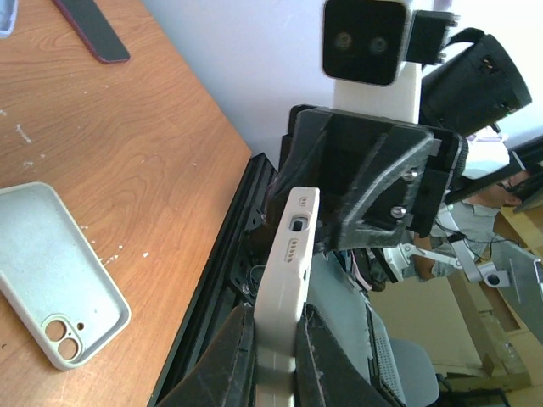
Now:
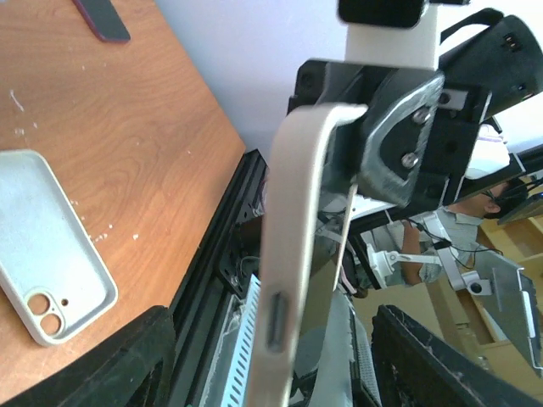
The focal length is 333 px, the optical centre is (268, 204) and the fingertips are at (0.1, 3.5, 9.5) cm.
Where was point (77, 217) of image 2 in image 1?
[87, 242]
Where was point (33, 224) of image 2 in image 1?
[45, 253]
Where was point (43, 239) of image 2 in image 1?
[56, 267]
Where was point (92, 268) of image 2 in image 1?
[105, 290]
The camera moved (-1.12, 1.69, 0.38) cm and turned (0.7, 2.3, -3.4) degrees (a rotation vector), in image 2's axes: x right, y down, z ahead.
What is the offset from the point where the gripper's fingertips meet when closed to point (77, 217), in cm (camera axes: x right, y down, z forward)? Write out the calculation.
In image 1: (87, 242)
Lens distortion: small
With the camera's turn undone = (87, 242) rotated by (-0.7, -2.3, 3.4) degrees = (67, 236)
Parallax in y = 236 - 217 = 19 px
Pixels from centre = 236 - 204 = 32 px
Depth = (focal length * move down - pixels from centre * move ahead) / parallax = (333 * 1.69 - 32 * 0.38) / 19 = (562.77 - 12.16) / 19 = 550.61 / 19 = 29.0 cm
Right of the camera: about -16.8 cm
Down from the camera: about 1.1 cm
From the fingertips = (right, down, depth) - fingertips = (-16.8, 1.1, 29.0) - (0.1, 3.5, 9.5) = (-16.9, -2.4, 19.5) cm
If I closed now, would that point be between the fingertips? no
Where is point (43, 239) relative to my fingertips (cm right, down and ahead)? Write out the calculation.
In image 1: (56, 267)
Lens distortion: small
With the camera's turn undone = (56, 267) rotated by (-0.7, -2.3, 3.4) degrees = (33, 260)
Parallax in y = 260 - 239 = 21 px
Pixels from centre = 260 - 204 = 56 px
Depth = (focal length * move down - pixels from centre * move ahead) / parallax = (333 * 1.69 - 56 * 0.38) / 21 = (562.77 - 21.28) / 21 = 541.49 / 21 = 25.8 cm
Right of the camera: about -17.7 cm
Down from the camera: about 2.8 cm
From the fingertips = (right, down, depth) - fingertips = (-17.7, 2.8, 25.8) - (0.1, 3.5, 9.5) = (-17.8, -0.7, 16.3) cm
If I closed now, would that point be between the fingertips? no
